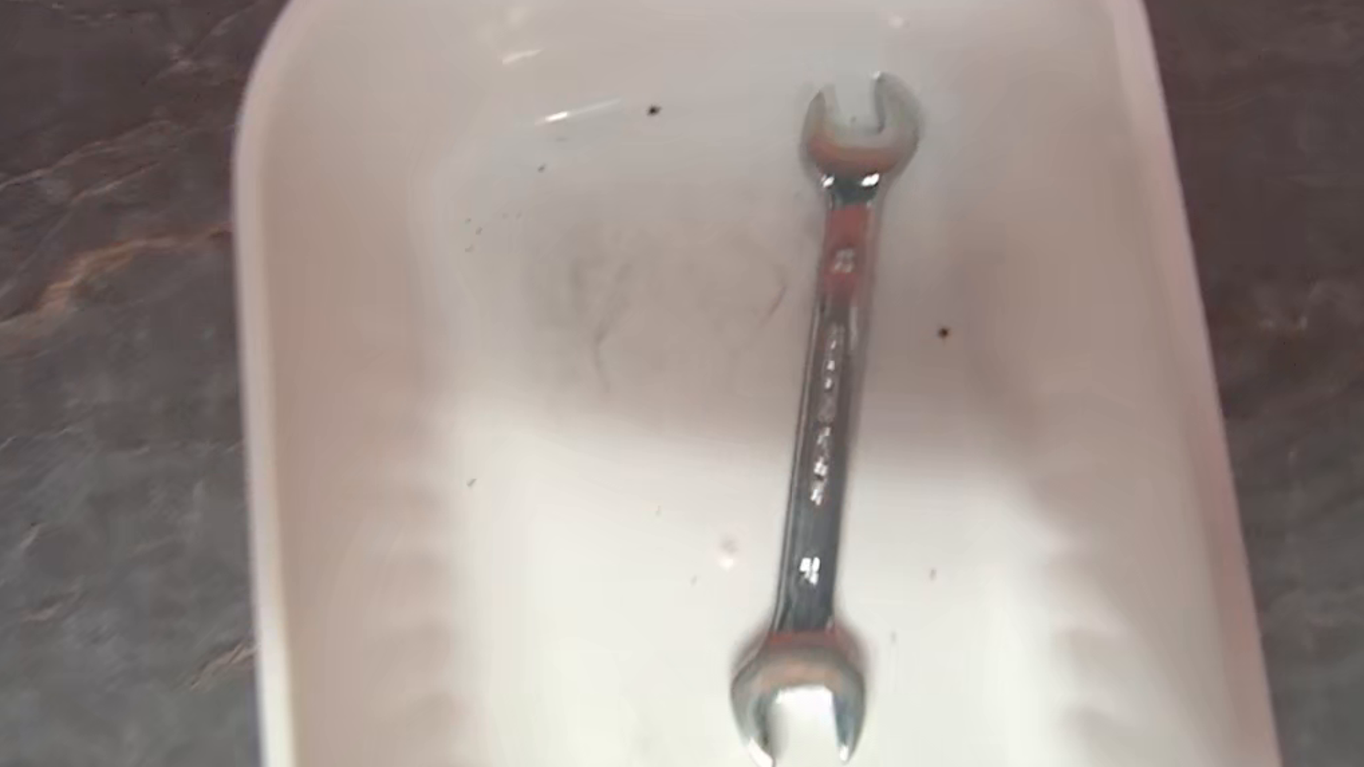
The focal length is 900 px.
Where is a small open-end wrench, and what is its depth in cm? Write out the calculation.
Position in the image: (801, 660)
Edges: (799, 689), (851, 125)
Apparent size = sqrt((851 - 799)**2 + (689 - 125)**2) = 566 px
Actual size ~ 12.4 cm
Distance from the camera = focal length * actual size / apparent size = 900 * 12.4 / 566 = 19.7 cm
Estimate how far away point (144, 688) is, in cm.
23.6
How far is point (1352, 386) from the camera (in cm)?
20.4
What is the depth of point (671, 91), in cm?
22.8
